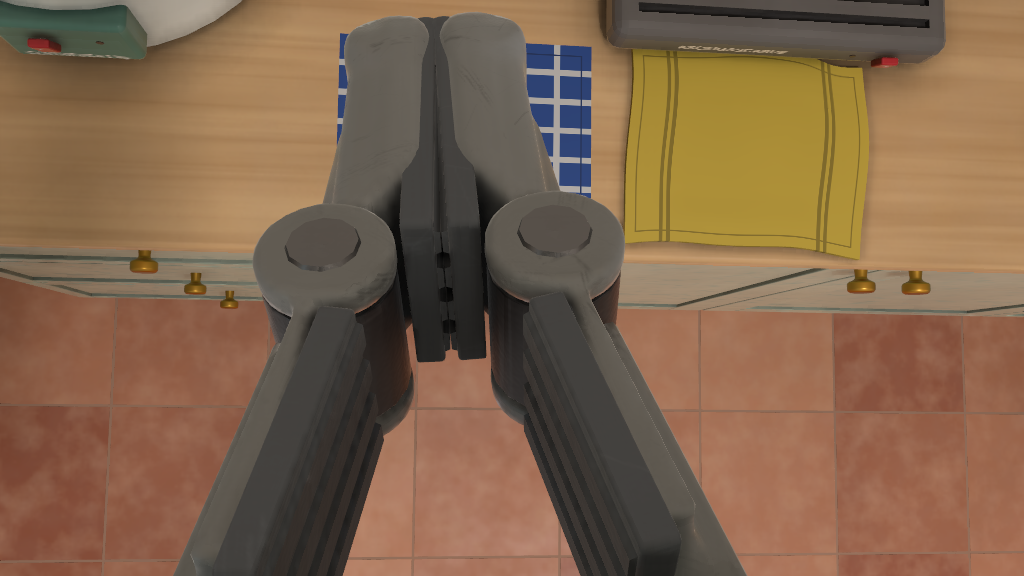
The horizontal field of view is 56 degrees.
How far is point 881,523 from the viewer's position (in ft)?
5.663

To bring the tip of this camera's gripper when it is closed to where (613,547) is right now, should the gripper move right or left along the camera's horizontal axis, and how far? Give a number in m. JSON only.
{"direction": "right", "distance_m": 0.019}

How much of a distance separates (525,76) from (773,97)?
0.782 m

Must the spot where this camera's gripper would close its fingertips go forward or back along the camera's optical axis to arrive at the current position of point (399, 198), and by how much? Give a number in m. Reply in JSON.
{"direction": "back", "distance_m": 0.022}

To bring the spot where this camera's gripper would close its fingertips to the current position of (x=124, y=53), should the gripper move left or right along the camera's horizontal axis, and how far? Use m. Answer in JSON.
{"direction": "left", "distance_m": 0.295}

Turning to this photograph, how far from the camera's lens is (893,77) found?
88.7cm

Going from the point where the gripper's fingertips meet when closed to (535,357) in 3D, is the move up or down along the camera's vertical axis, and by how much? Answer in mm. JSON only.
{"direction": "down", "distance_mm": 27}

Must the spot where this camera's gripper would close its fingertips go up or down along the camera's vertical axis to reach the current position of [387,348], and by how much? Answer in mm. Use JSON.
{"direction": "down", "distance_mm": 27}

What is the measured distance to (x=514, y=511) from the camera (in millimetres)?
1651

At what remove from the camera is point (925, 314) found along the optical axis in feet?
5.403

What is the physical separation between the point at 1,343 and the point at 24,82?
36.68 inches

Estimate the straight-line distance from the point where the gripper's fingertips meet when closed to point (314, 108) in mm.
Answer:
717

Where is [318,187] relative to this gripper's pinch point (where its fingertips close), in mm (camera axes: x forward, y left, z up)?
(681, 154, 65)

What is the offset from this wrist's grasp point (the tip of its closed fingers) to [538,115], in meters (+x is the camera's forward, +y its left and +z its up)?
(0.709, -0.033, 0.131)

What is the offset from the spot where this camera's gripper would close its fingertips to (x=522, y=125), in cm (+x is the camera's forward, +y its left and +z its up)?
(-1.7, -1.1, 0.0)

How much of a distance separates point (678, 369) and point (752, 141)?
0.895 m

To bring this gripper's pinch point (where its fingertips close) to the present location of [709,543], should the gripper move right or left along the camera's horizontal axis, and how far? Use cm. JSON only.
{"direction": "right", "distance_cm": 2.7}

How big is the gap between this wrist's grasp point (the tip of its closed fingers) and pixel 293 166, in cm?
70.7

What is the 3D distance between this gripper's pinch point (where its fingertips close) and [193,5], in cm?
70.2

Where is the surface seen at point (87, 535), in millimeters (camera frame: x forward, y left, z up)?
(1565, 689, -402)
